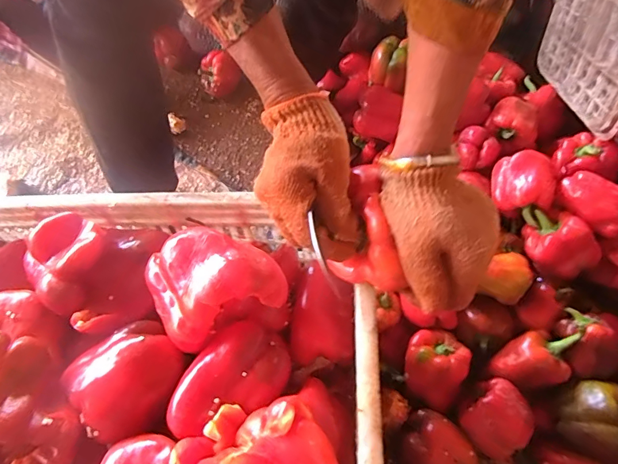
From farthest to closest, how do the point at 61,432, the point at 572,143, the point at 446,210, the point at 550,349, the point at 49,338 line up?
1. the point at 572,143
2. the point at 550,349
3. the point at 49,338
4. the point at 61,432
5. the point at 446,210

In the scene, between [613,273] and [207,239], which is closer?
[207,239]

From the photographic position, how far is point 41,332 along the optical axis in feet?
1.306

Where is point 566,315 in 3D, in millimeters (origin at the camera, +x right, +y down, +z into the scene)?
(386, 126, 642)

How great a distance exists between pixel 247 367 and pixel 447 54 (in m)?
0.307

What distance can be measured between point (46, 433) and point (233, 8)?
0.388m

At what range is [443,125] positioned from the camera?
0.313 metres

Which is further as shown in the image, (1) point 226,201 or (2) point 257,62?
(1) point 226,201

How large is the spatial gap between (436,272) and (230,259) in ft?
0.609

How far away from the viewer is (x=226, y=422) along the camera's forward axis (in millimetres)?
364

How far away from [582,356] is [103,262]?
2.144ft

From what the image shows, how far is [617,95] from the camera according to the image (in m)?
0.628

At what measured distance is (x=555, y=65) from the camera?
812mm

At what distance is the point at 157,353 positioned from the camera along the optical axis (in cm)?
39.1

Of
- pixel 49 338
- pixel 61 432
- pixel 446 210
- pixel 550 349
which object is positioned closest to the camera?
pixel 446 210

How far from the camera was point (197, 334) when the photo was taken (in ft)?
1.258

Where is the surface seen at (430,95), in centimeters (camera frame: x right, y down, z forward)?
(8.8, -9.9, 30.4)

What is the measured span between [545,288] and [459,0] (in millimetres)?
531

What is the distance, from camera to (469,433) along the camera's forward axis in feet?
1.924

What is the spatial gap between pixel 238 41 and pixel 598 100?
61.5 centimetres

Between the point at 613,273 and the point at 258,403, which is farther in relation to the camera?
the point at 613,273

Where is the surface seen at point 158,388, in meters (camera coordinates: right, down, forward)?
(-0.143, 0.149, 0.384)

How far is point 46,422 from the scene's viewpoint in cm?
34.6
